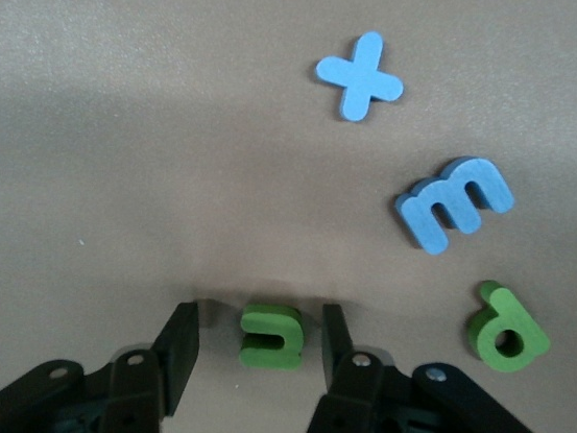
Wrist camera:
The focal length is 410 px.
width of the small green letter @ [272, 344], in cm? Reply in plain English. The breadth of the small green letter @ [272, 344] is about 2.3 centimeters.
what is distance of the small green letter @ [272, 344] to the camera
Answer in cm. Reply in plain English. The small green letter @ [272, 344] appears at a camera distance of 15.5 centimeters.
